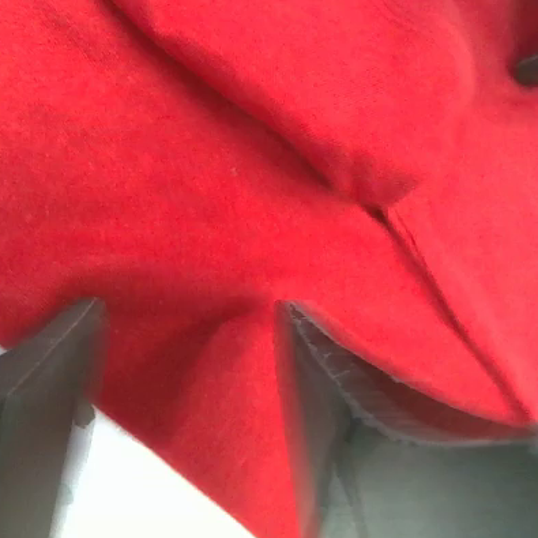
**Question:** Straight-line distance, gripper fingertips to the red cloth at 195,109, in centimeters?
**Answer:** 6.0 centimeters

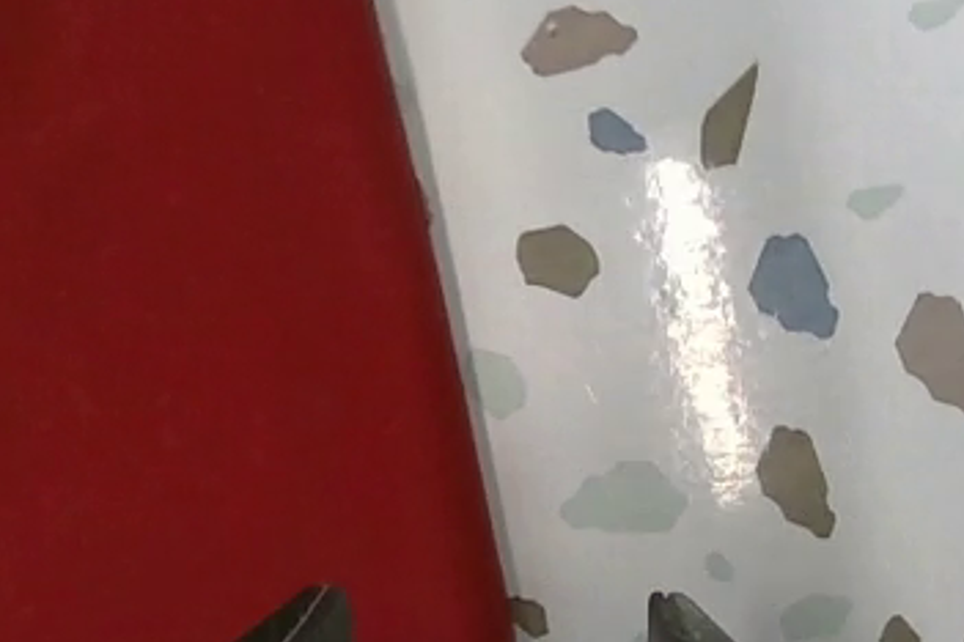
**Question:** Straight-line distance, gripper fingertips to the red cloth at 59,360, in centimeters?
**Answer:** 11.8 centimeters

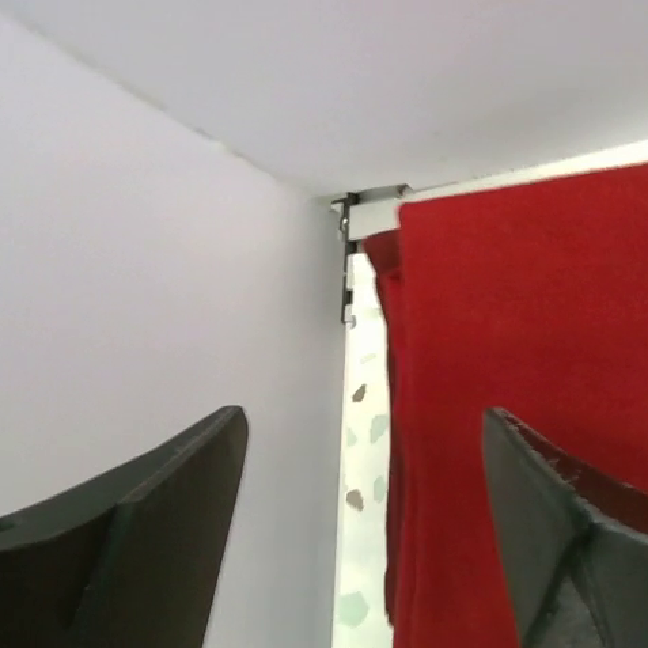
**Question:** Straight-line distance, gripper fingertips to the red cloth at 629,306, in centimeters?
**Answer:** 10.9 centimeters

